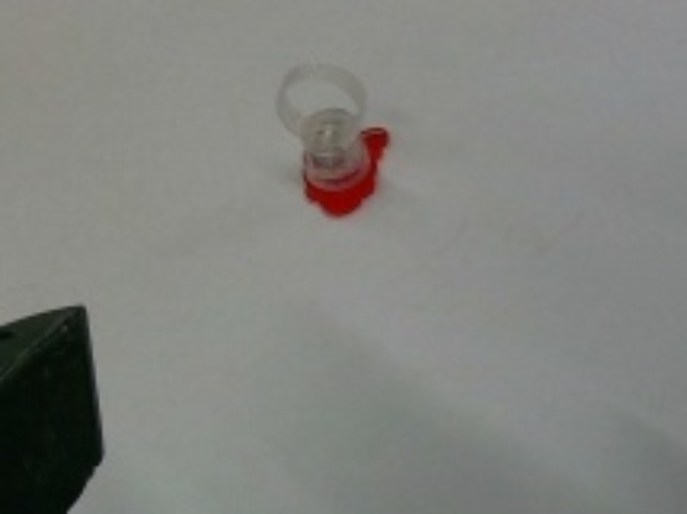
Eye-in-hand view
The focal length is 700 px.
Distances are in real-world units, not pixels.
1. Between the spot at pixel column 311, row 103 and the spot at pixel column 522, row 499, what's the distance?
~12.0 cm
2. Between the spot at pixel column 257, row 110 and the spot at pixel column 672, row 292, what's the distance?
~11.9 cm
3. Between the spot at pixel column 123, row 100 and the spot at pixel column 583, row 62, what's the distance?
~13.4 cm
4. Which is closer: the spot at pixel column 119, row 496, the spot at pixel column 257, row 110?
the spot at pixel column 119, row 496
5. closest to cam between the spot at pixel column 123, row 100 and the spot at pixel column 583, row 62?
the spot at pixel column 583, row 62
